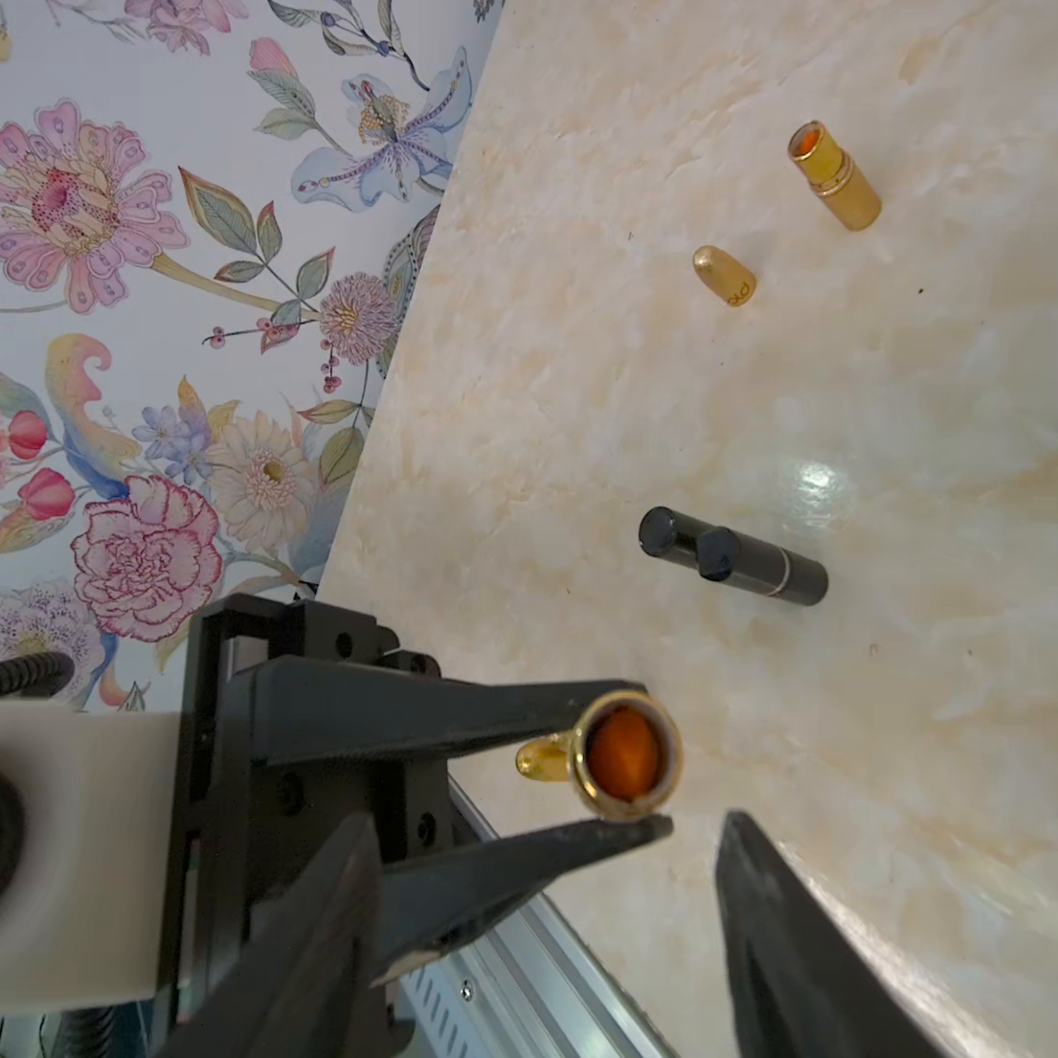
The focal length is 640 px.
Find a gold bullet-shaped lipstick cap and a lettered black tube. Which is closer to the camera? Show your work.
Gold bullet-shaped lipstick cap: at (724, 274), depth: about 33.5 cm
Lettered black tube: at (736, 561), depth: about 23.9 cm
Compare the depths: 23.9 < 33.5
Answer: lettered black tube
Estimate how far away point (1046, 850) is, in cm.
21.1
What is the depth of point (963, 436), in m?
0.257
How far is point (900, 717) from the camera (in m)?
0.252
